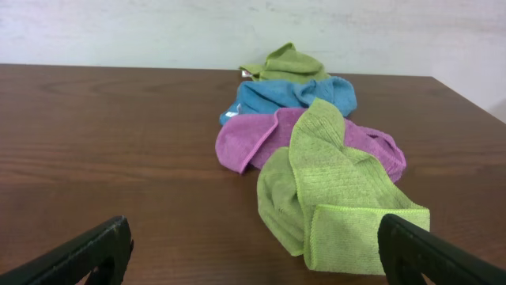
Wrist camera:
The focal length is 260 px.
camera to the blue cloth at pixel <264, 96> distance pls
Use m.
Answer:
0.441
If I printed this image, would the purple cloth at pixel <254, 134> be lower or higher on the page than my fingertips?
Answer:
higher
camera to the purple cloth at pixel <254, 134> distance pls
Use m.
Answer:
0.321
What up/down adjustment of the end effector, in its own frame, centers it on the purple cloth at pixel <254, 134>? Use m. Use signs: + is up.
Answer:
-0.054
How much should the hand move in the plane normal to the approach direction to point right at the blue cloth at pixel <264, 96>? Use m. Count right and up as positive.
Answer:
+0.021, -0.042
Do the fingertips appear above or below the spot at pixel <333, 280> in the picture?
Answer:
above
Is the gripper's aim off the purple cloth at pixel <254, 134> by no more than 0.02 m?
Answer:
nope
